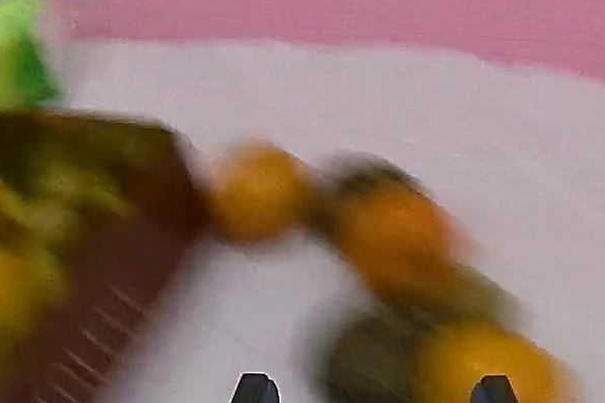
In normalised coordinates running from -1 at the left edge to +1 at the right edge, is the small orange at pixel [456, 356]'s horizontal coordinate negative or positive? positive
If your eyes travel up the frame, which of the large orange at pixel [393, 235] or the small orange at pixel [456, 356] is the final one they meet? the large orange
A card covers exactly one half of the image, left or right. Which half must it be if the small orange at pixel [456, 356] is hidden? right
